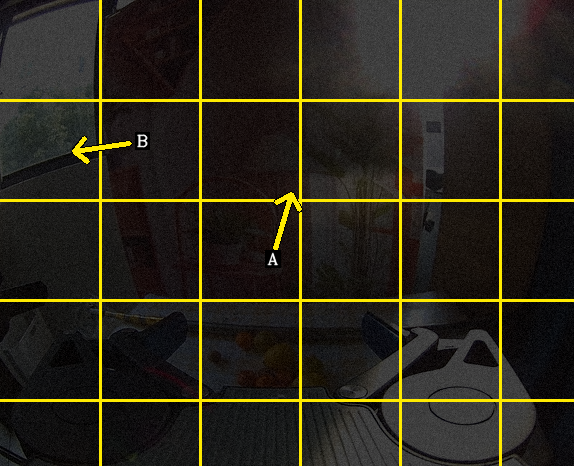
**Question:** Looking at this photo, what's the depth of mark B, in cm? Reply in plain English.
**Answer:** Depth: 111.7 centimetres.

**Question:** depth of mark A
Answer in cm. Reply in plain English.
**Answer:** Close to 87.7 centimetres.

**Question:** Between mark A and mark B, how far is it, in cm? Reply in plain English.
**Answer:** That's roughly 126.2 centimetres.

